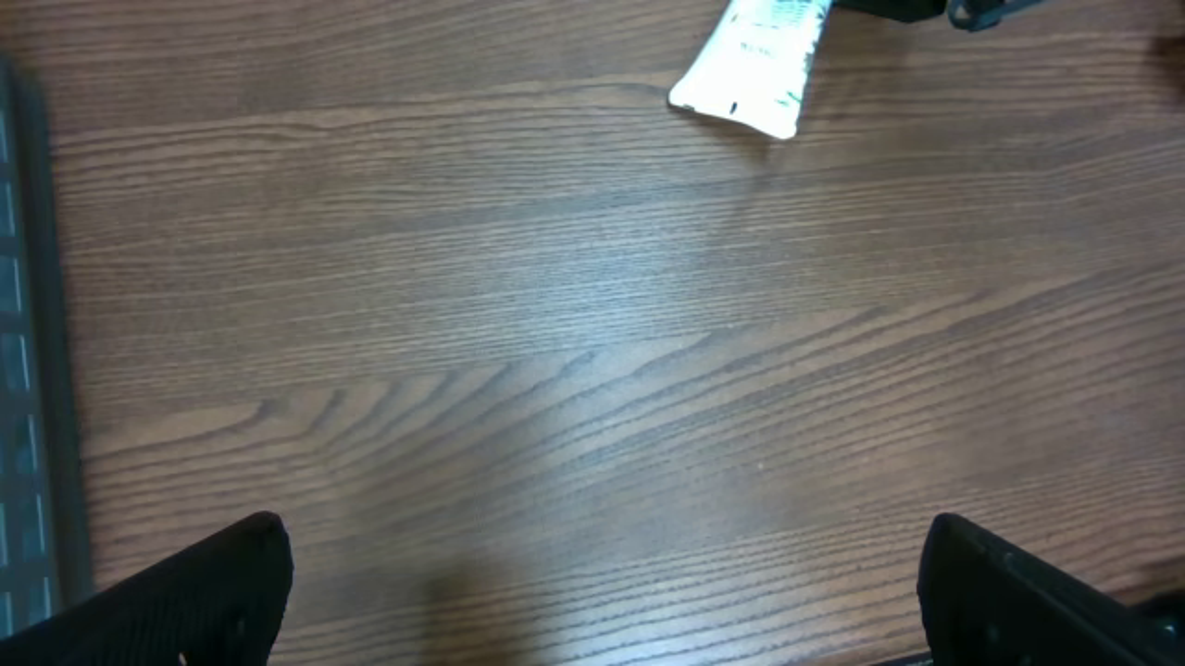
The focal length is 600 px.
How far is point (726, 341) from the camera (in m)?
0.357
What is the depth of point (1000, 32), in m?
0.396
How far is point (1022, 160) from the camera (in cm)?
38.9
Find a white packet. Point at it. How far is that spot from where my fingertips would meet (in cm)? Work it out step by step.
Where the fingertips would meet: pixel (589, 547), depth ≈ 9.5 cm
White packet: pixel (743, 84), depth ≈ 35.9 cm
Forward = object depth - fingertip depth = 35.9 - 9.5 = 26.4 cm
Right of the fingertips ≈ 9.0 cm
Down from the fingertips ≈ -18.4 cm
Straight-line distance = √(forward² + right² + down²) = √(26.4² + 9.0² + (-18.4)²) = 33.4 cm
